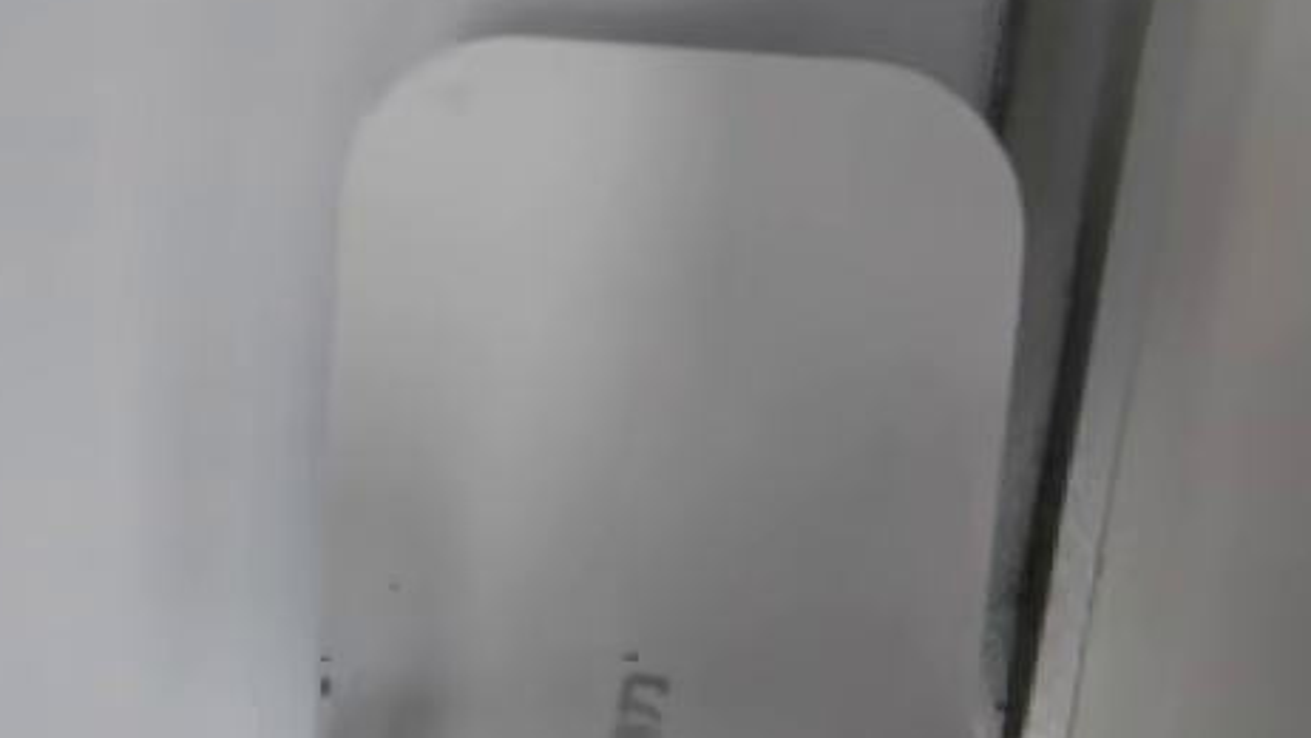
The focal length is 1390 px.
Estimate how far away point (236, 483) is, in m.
0.164
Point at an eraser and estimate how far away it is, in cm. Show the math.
Pixel: (668, 648)
Edges: (321, 660), (973, 694)
Span in the image = √((973 - 321)² + (694 - 660)²) = 653 px
Physical span ≈ 6.3 cm
Depth = focal length × physical span / span in the image = 1390 × 6.3 / 653 = 13.4 cm
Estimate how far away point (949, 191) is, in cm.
12.8
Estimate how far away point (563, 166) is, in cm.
13.0
